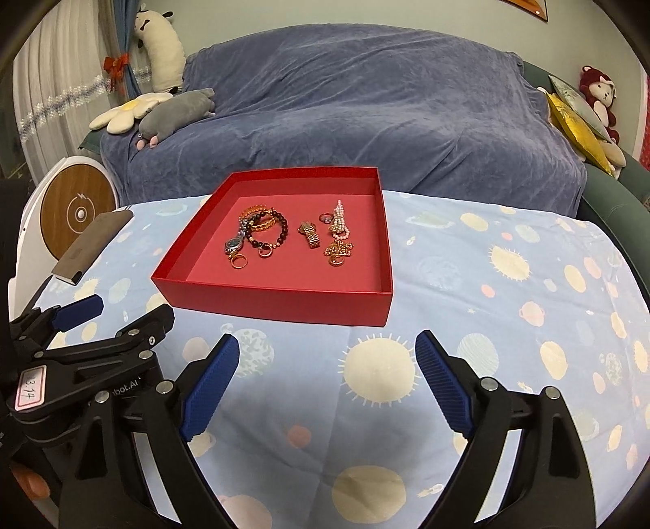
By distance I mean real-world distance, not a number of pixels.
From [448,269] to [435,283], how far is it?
0.031 m

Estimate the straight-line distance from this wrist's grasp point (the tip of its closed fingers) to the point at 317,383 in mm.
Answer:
86

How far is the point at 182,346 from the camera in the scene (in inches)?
8.43

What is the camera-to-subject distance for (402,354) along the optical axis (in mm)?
202

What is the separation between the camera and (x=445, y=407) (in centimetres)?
7.1

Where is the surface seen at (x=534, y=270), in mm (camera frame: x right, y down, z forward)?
(285, 8, 253)

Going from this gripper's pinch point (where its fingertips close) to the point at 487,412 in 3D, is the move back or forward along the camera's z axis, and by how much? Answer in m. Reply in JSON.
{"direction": "back", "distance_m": 0.078}

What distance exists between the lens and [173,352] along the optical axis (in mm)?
209

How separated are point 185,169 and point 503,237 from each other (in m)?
1.023

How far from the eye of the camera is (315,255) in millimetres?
297

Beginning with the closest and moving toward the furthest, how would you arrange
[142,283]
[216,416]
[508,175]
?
[216,416] < [142,283] < [508,175]

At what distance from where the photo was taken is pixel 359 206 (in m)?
0.365

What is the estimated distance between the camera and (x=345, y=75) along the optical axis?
90.0 centimetres

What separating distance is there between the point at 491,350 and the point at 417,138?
2.336 ft

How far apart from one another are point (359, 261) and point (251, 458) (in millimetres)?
228

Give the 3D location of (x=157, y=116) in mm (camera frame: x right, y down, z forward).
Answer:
(-771, -680, 808)

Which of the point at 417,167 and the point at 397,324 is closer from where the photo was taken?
the point at 397,324

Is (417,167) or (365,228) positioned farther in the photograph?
(417,167)

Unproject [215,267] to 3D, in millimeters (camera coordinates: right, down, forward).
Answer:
(-138, 4, 292)

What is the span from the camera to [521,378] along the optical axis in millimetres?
163

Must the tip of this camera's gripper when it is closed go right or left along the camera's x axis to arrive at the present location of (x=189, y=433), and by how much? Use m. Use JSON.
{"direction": "left", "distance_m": 0.042}

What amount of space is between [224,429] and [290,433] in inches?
2.17

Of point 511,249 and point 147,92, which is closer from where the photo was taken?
point 511,249

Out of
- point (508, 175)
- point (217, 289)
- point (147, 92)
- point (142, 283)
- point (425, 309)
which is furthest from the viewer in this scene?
point (147, 92)

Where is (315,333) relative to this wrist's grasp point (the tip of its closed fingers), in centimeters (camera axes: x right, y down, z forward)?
(-1.0, 2.7, 9.4)

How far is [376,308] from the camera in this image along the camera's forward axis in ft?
0.662

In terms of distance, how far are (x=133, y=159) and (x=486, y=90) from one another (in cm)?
175.1
